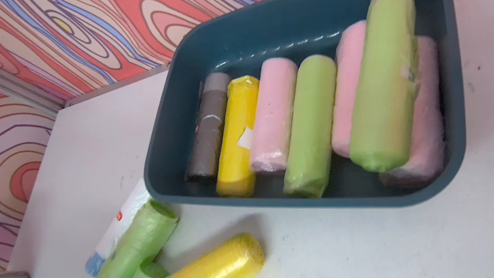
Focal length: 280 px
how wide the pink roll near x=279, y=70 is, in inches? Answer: About 1.7 in across.
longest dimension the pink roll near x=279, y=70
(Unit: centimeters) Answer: I'd put the pink roll near x=279, y=70 at 13.4 cm.
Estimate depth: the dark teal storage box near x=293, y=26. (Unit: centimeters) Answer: Close to 38.3 cm.
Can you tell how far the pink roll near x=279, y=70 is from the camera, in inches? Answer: Roughly 13.6 in from the viewpoint.
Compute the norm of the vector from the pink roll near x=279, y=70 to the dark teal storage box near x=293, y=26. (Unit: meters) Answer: The distance is about 0.078 m.
